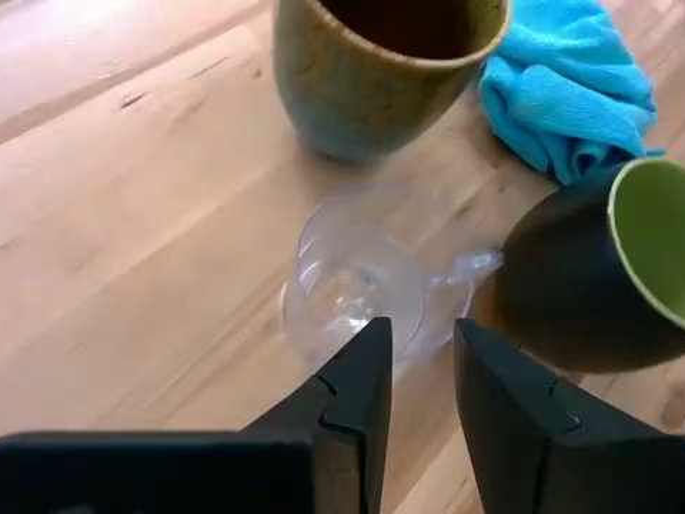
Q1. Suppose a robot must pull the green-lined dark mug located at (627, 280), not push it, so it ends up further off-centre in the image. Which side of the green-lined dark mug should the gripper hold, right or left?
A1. right

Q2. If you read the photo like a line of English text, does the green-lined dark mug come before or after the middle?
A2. after

